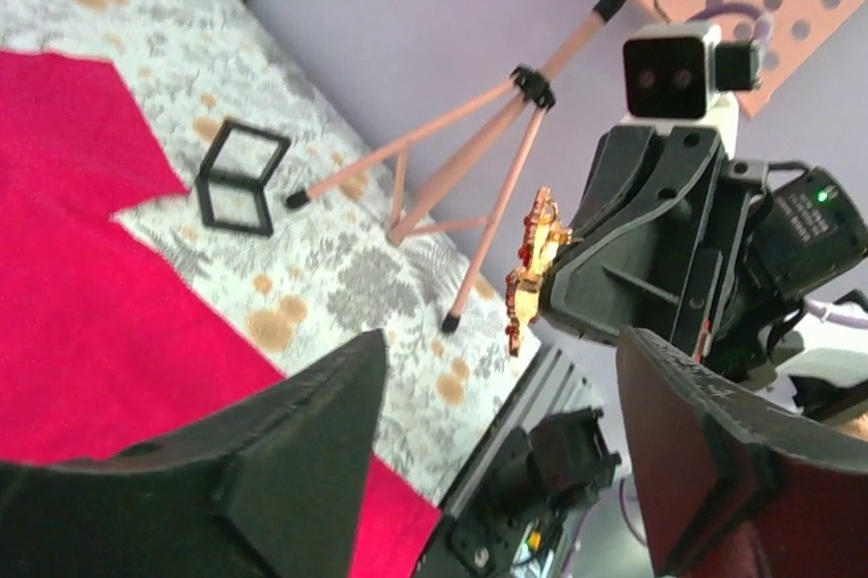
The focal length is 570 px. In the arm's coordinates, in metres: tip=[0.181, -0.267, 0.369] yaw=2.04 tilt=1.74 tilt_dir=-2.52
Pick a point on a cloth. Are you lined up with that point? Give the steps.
Cloth: at (97, 359)
Spot straight below the gripper: below the image
Error right in the image ≈ -0.093 m
Error up in the image ≈ 0.185 m
Image right, in the arm's axes = (cos(yaw), sin(yaw)) = (cos(2.04), sin(2.04)) = (-0.452, 0.892)
Image up, in the arm's axes = (-sin(yaw), cos(yaw)) = (-0.892, -0.452)
Move = error right × image right + error up × image up = -0.093 × (-0.452, 0.892) + 0.185 × (-0.892, -0.452) = (-0.123, -0.167) m
New position = tip + move = (0.181, -0.267) + (-0.123, -0.167) = (0.058, -0.434) m
Distance to move = √((-0.123)² + (-0.167)²) = 0.207 m
Lined up (within 0.02 m)? 0.207 ≥ 0.02, so no
